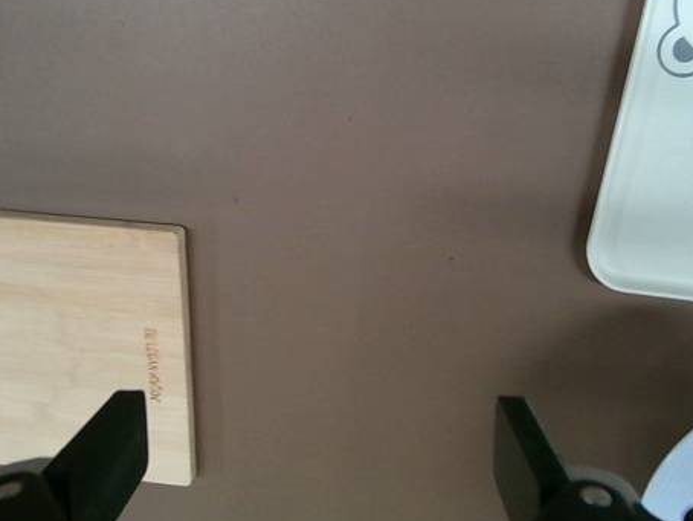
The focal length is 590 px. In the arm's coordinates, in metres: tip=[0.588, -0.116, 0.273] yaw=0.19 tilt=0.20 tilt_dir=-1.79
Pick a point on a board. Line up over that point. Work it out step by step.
Board: at (34, 344)
Spot straight below the gripper: (376, 186)
Gap right in the picture ≈ -0.283 m
Gap up in the picture ≈ -0.133 m
Picture right, in the arm's axes = (cos(yaw), sin(yaw)) = (cos(0.19), sin(0.19)) = (0.982, 0.189)
Picture up, in the arm's axes = (-sin(yaw), cos(yaw)) = (-0.189, 0.982)
Move = gap right × picture right + gap up × picture up = -0.283 × (0.982, 0.189) + (-0.133) × (-0.189, 0.982) = (-0.253, -0.184) m
Target = tip + move = (0.588, -0.116) + (-0.253, -0.184) = (0.335, -0.300) m
Distance to move = √((-0.253)² + (-0.184)²) = 0.313 m
Already lined up (within 0.02 m)? 0.313 ≥ 0.02, so no
